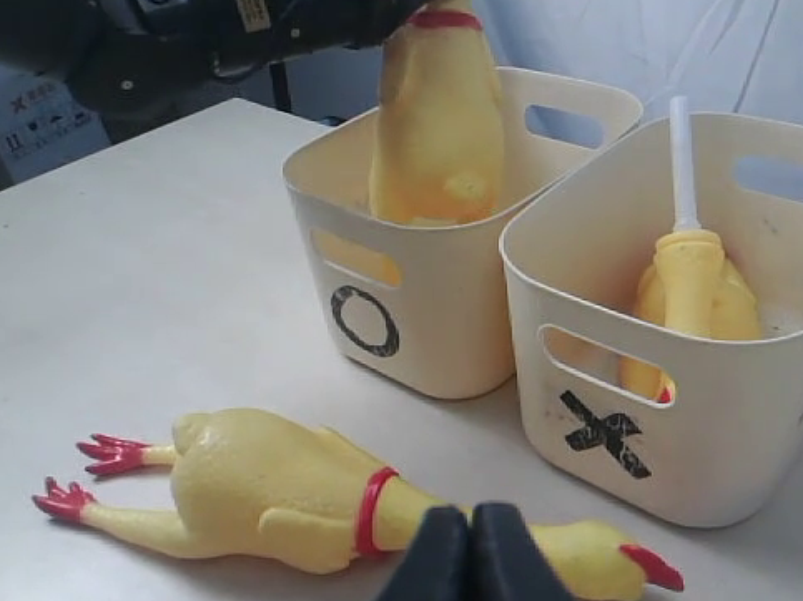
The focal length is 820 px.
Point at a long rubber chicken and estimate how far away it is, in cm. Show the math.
Location: (436, 173)
Opposite edges: (379, 105), (499, 105)
Apparent size = 499 - 379 = 120 px
Actual size ~ 7.4 cm
Depth = focal length * actual size / apparent size = 820 * 7.4 / 120 = 50.6 cm
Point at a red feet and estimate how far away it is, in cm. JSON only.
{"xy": [115, 455], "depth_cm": 53.0}
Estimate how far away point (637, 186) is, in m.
0.56
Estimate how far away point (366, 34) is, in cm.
44.6
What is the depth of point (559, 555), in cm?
39.3
